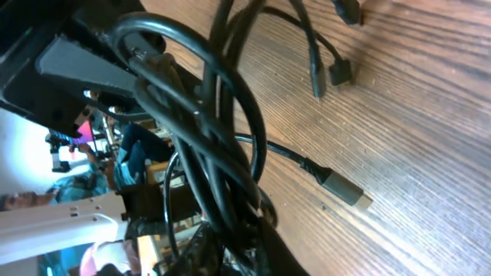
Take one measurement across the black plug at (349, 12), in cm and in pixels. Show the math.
Real size: about 1.8 cm
Edges: (337, 12), (361, 12)
Size in the image = 361 - 337 = 24 px
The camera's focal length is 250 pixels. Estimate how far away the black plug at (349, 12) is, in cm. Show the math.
Distance = focal length * real size / size in the image = 250 * 1.8 / 24 = 18.8 cm
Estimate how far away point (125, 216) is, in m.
0.372
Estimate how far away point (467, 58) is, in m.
0.140
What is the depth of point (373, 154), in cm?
19.9
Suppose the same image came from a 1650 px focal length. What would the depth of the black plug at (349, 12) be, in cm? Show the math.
Distance = focal length * real size / size in the image = 1650 * 1.8 / 24 = 123.8 cm
